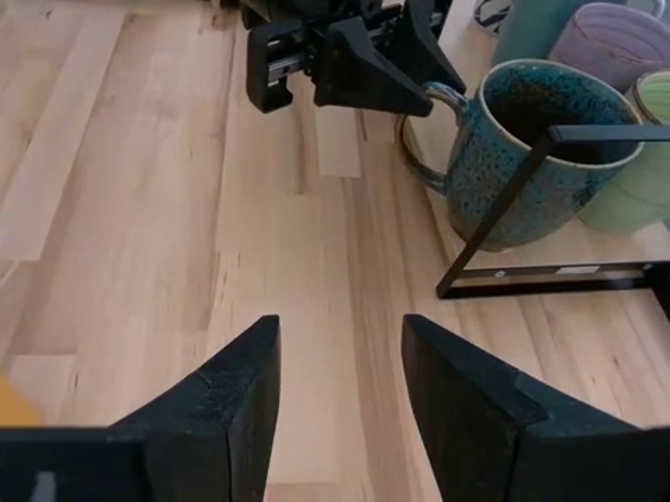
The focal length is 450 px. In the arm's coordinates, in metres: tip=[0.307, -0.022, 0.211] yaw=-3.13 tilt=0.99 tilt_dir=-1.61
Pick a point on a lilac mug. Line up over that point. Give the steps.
Lilac mug: at (616, 43)
Where the gripper would land: (290, 486)
Error right in the picture ≈ 0.240 m
Error up in the picture ≈ 0.293 m
Picture right, in the arm's axes = (cos(yaw), sin(yaw)) = (cos(-3.13), sin(-3.13)) = (-1.000, -0.012)
Picture up, in the arm's axes = (-sin(yaw), cos(yaw)) = (0.012, -1.000)
Move = error right * picture right + error up * picture up = 0.240 * (-1.000, -0.012) + 0.293 * (0.012, -1.000) = (-0.236, -0.296) m
New position = tip + move = (0.307, -0.022) + (-0.236, -0.296) = (0.071, -0.318) m
Distance to move = sqrt((-0.236)^2 + (-0.296)^2) = 0.379 m
Already lined up (within 0.02 m)? 0.379 >= 0.02, so no
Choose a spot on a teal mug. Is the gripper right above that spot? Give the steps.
Teal mug: at (535, 95)
Where the gripper would land: (290, 486)
Error right in the picture ≈ 0.158 m
Error up in the picture ≈ 0.226 m
Picture right, in the arm's axes = (cos(yaw), sin(yaw)) = (cos(-3.13), sin(-3.13)) = (-1.000, -0.012)
Picture up, in the arm's axes = (-sin(yaw), cos(yaw)) = (0.012, -1.000)
Move = error right * picture right + error up * picture up = 0.158 * (-1.000, -0.012) + 0.226 * (0.012, -1.000) = (-0.155, -0.228) m
New position = tip + move = (0.307, -0.022) + (-0.155, -0.228) = (0.152, -0.250) m
Distance to move = sqrt((-0.155)^2 + (-0.228)^2) = 0.276 m
Lined up (within 0.02 m)? 0.276 >= 0.02, so no
